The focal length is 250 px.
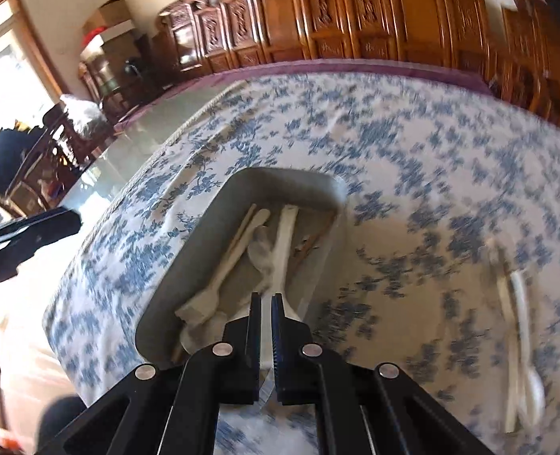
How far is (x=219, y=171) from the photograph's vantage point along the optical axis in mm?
362

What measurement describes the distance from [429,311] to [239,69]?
1.49 metres

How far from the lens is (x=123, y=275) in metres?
0.28

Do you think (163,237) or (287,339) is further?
(163,237)

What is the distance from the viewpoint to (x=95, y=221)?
381mm

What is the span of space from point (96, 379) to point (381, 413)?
0.31 metres

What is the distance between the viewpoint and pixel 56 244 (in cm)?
38.9

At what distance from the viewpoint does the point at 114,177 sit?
47.9cm

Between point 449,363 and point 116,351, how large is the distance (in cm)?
33.3

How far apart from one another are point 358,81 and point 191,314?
0.57 m

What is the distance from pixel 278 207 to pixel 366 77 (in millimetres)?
455

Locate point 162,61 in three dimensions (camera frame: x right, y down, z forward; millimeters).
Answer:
(-863, -1287, 1411)

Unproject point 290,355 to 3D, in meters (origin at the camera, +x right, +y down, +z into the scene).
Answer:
(0.004, 0.044, 0.076)

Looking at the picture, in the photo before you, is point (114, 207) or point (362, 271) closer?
point (362, 271)

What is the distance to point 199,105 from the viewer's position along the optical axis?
1.976 ft

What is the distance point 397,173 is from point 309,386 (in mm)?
278

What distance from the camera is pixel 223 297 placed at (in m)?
0.23

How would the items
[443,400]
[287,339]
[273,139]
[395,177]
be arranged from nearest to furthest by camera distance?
[287,339]
[443,400]
[395,177]
[273,139]

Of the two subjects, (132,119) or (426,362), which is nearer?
(426,362)

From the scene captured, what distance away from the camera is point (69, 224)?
130 mm

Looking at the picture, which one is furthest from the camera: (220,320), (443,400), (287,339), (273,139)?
(273,139)

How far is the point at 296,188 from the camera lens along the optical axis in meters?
0.25

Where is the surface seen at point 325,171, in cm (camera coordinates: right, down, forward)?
(5.9, -7.1, 30.6)
